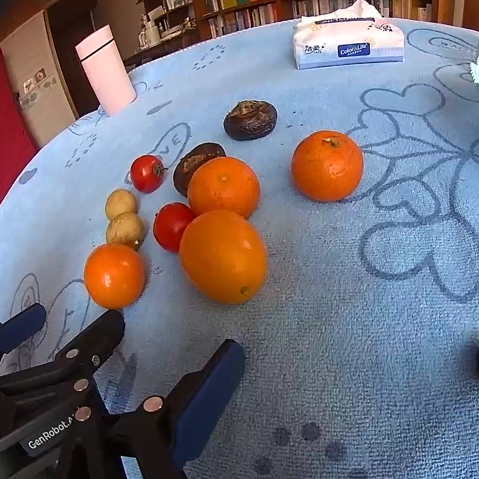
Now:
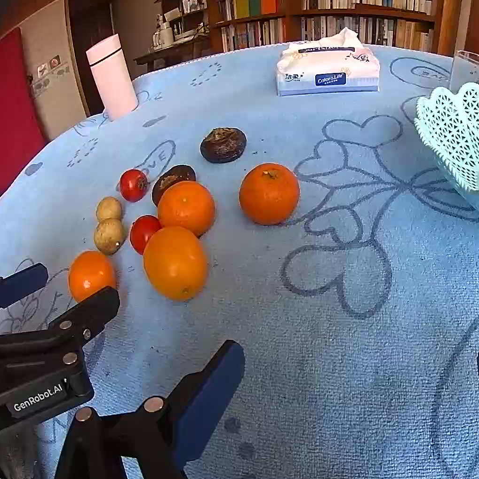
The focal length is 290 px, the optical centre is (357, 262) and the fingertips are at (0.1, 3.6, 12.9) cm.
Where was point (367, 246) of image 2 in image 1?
[450, 219]
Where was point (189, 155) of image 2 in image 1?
[211, 134]
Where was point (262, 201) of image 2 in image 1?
[323, 173]
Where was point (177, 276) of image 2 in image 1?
[231, 271]
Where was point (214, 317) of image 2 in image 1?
[285, 319]
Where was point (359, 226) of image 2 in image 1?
[435, 198]
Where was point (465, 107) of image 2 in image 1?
out of view
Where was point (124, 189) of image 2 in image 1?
[137, 179]
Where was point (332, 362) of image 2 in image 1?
[443, 355]
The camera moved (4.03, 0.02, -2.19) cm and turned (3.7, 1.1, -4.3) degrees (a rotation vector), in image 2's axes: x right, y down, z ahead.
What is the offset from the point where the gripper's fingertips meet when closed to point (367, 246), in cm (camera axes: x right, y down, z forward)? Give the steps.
Same point in image 1: (450, 219)
Lens distortion: small
Corrected for the turn = (450, 219) rotated by (-3.7, -1.1, 4.3) degrees = (446, 245)
Parallax in x = 446 - 367 = 79 px
Pixels from centre = 446 - 357 = 89 px
Depth = (focal length * move right - pixels from centre * move ahead) / parallax = (290 * 4.03 - 89 * (-2.19)) / 79 = (1168.7 - (-194.91)) / 79 = 1363.61 / 79 = 17.3 cm
Right of the camera = (x - centre x) * depth / focal length = (367 - 357) * 17.3 / 290 = 0.6 cm
Down from the camera = (y - centre y) * depth / focal length = (246 - 262) * 17.3 / 290 = -1.0 cm
Offset = (right, down, depth) - fingertips = (0.6, -1.0, 17.3) - (0.1, 3.6, 12.9) = (0.5, -4.6, 4.4) cm
Between the fingers? no
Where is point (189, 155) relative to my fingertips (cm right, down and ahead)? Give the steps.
Same point in image 1: (211, 134)
Lens distortion: too large to triangulate
Estimated depth ~ 23.1 cm
Right of the camera ~ -16.1 cm
Down from the camera ~ -10.3 cm
Offset = (right, down, depth) - fingertips = (-16.1, -10.3, 23.1) - (0.1, 3.6, 12.9) = (-16.2, -13.9, 10.2) cm
Between the fingers? no
